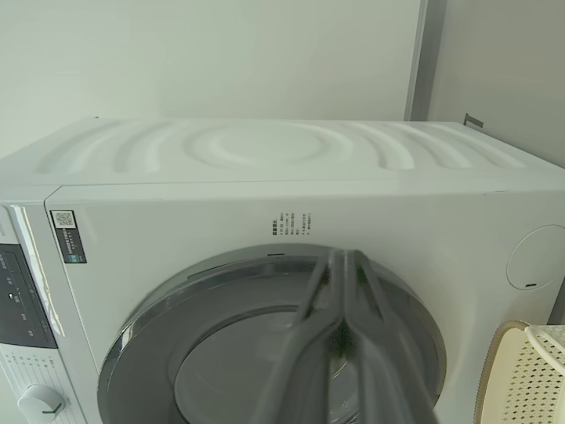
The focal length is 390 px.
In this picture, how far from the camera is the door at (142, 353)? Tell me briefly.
The depth is 45.0 cm.

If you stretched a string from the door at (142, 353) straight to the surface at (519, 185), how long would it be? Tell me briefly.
50.4 cm

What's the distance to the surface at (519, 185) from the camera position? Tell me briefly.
The camera is 45.4 cm from the surface at (519, 185).

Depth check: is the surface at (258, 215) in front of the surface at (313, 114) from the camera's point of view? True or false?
true

